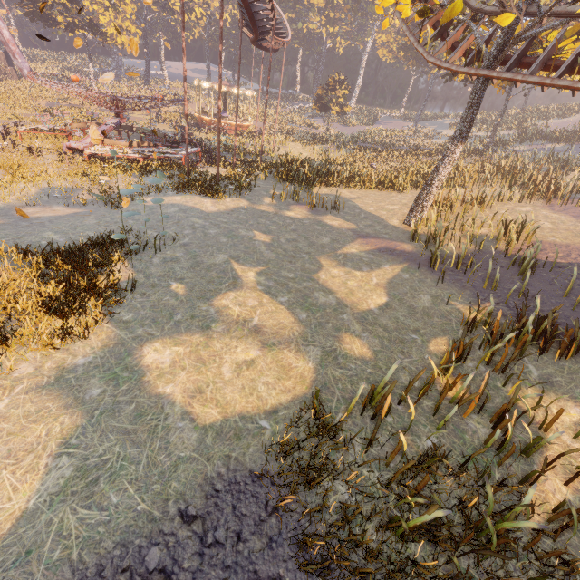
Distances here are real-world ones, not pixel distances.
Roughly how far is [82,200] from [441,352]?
15101mm

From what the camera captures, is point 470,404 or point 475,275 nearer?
point 470,404

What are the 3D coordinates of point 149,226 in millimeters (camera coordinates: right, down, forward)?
(-5496, -2508, 11383)

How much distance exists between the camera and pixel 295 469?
190 inches

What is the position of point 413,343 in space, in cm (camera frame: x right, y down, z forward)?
(338, 147, 792)

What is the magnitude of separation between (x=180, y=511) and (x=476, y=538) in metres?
4.45

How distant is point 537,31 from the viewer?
9.98m

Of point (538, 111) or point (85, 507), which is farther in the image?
point (538, 111)

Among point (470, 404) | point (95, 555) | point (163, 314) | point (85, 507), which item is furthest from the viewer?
point (163, 314)

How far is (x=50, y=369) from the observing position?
559 centimetres

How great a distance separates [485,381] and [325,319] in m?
3.90

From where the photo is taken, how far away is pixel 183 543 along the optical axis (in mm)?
3846

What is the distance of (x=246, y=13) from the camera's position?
58.2 feet

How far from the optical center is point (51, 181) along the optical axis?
1420cm

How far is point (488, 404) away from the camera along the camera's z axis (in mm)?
6488

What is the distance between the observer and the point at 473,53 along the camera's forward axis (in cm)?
1183

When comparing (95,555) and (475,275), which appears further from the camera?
(475,275)

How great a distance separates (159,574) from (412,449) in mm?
4367

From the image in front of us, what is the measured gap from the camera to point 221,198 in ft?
48.6

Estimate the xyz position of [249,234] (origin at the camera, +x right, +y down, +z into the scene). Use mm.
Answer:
(-1679, -2320, 12070)

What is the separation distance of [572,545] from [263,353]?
6012 mm

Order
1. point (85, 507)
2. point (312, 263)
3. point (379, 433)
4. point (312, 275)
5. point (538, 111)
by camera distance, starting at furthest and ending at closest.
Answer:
1. point (538, 111)
2. point (312, 263)
3. point (312, 275)
4. point (379, 433)
5. point (85, 507)

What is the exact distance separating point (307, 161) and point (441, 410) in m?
21.5
